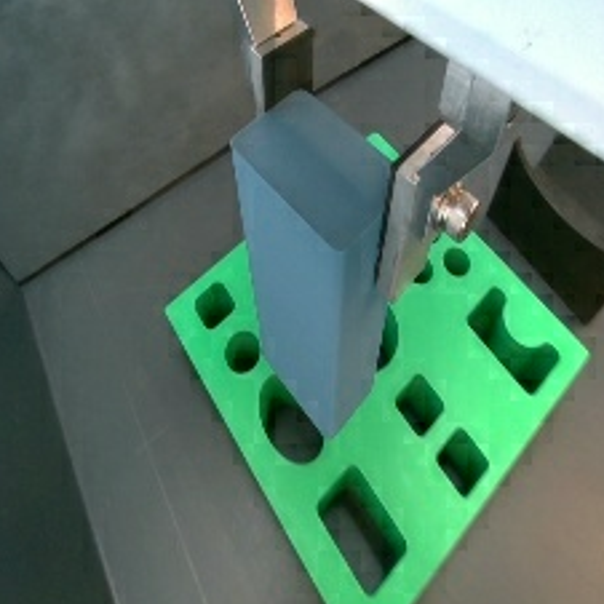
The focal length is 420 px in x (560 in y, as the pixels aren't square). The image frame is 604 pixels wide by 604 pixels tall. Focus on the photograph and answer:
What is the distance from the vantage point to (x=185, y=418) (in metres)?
0.345

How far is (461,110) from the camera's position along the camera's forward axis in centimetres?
10.3

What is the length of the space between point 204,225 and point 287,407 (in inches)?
6.63

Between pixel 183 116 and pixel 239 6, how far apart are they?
0.329 meters

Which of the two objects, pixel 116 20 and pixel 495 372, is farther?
pixel 116 20

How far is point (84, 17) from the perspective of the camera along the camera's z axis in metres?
0.385

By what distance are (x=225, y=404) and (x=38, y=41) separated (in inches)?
11.98

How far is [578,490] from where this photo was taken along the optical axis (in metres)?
0.311

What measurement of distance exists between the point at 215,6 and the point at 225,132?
94 mm

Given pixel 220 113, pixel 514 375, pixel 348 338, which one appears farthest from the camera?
pixel 220 113

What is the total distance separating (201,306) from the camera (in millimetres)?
340

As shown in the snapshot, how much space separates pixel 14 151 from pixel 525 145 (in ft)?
1.675

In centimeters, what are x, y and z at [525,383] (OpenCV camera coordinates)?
(18.1, 5.0, 33.4)

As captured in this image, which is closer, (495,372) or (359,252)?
(359,252)

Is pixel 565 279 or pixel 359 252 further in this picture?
pixel 565 279

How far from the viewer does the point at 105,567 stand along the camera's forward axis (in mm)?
304

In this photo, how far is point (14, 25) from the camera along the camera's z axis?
36.7cm

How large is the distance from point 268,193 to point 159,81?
1.133ft

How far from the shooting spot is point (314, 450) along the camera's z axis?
329 millimetres

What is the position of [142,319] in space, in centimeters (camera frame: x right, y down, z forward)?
(-14.4, 1.2, 38.3)

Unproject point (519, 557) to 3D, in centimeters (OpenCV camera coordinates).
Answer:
(15.6, 13.7, 29.5)

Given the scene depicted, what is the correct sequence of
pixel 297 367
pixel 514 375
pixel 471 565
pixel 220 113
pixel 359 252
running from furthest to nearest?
pixel 220 113
pixel 514 375
pixel 471 565
pixel 297 367
pixel 359 252

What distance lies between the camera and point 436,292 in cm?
32.5
